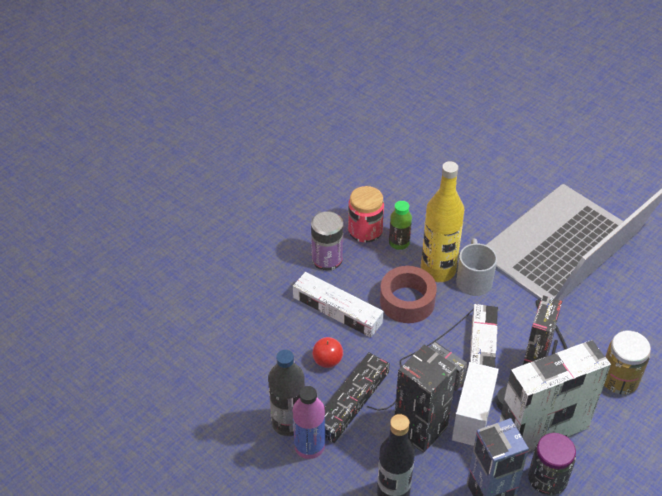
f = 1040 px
Q: Compute the depth of the bottle near [395, 460] in camera coordinates. Measure in cm.
A: 173 cm.
Q: The box near [543, 329] is how far from the bottle near [395, 460]? Measure in cm.
A: 38 cm.
Q: I'm checking: the box near [543, 329] further than 290 cm from the camera? True or false?
A: False.
Q: What's the z-distance of the spot at [608, 332] from the camera? Measure in cm.
A: 210 cm.
Q: Say the depth of the spot at [499, 349]. Measure in cm.
A: 208 cm.
Q: does the camera sit more than 470 cm from the spot at [342, 423]
True or false?
A: False.
Q: Depth comparison between the spot at [453, 345] and the spot at [292, 159]: which is farther?
A: The spot at [292, 159].
